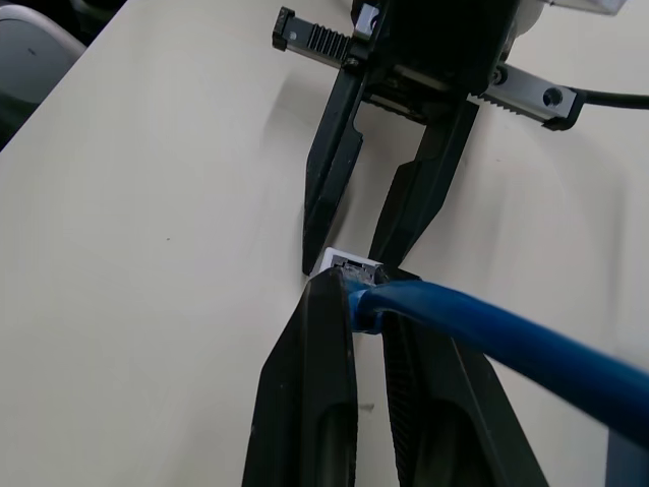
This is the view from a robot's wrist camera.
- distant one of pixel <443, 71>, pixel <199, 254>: pixel <199, 254>
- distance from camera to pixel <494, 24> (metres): 0.113
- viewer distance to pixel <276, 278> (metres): 0.156
